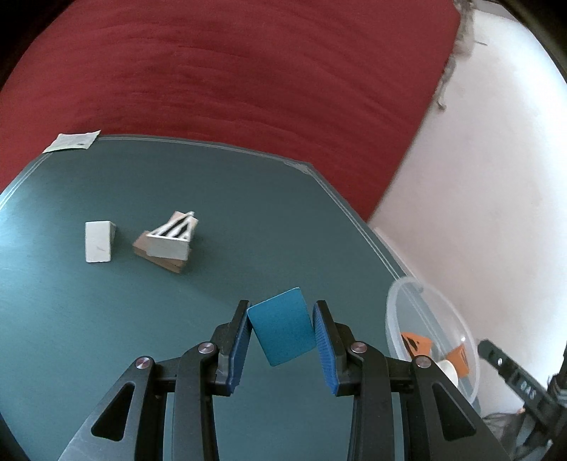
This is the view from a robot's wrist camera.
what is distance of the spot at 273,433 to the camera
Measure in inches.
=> 4.7 in or so.
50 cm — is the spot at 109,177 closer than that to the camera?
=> yes
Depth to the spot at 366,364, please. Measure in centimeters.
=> The depth is 6.3 cm.
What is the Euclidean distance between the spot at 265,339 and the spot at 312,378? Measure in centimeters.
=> Best guess: 10.1 cm.
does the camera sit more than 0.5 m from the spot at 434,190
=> yes
